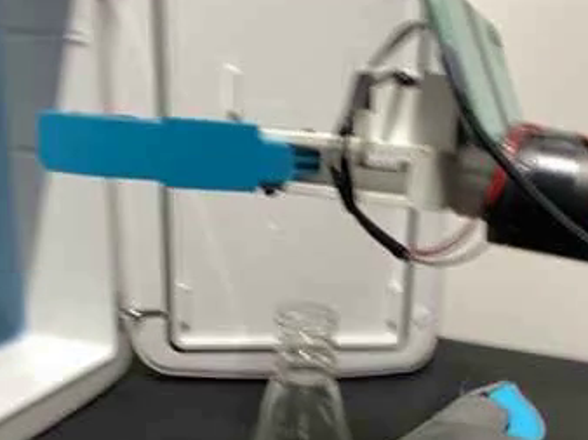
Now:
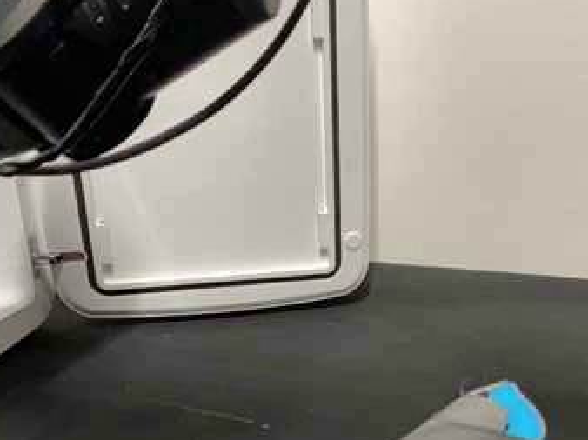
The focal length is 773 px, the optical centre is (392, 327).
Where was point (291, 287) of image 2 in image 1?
[357, 358]
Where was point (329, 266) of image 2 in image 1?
[397, 341]
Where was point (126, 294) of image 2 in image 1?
[200, 354]
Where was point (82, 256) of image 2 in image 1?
[163, 314]
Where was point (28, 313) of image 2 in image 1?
[109, 367]
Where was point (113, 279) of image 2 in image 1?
[190, 338]
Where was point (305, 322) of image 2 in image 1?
[368, 395]
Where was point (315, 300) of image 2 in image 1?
[380, 373]
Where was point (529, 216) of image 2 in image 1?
out of view
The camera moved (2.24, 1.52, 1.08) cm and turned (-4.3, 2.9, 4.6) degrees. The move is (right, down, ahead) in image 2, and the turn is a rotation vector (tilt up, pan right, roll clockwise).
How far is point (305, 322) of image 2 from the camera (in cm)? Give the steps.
Match in image 1: (368, 395)
Lens distortion: small
Without the rotation = (368, 395) rotated by (4.3, -2.9, -4.6) degrees = (332, 340)
Disparity in x = 332 − 305 = 27 px
Pixels from centre = 332 − 392 = -60 px
Depth = (focal length × move right − pixels from centre × move ahead) ÷ disparity = (773 × 2.24 − (-60) × 1.08) ÷ 27 = (1731.52 − (-64.8)) ÷ 27 = 1796.32 ÷ 27 = 66.5 cm
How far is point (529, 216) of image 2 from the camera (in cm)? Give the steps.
Match in image 1: out of view, so can't triangulate
Depth by eye ≈ 77.8 cm
